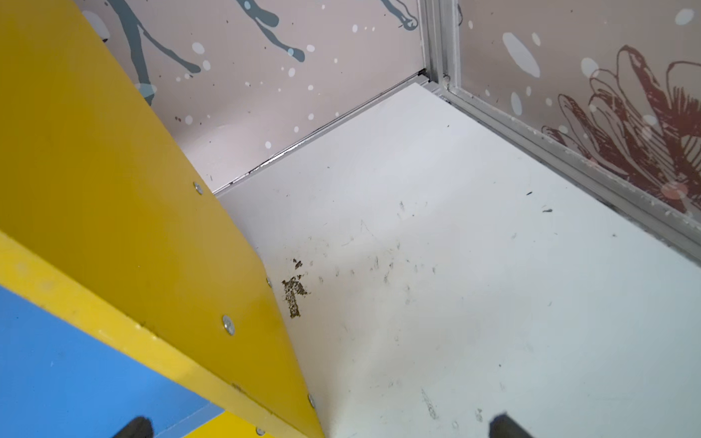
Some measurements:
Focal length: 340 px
Q1. Is the spot at [134, 412] nearer to the point the photo was taken from than the spot at [506, 40]? Answer in JSON.
A1. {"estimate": true}

Q2. Is the spot at [662, 2] nearer to the point the photo was taken from than the spot at [500, 162]? Answer in JSON.
A2. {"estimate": true}

Q3. Is the spot at [418, 271] nearer to the point the photo was taken from than the spot at [308, 126]? Answer in JSON.
A3. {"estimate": true}

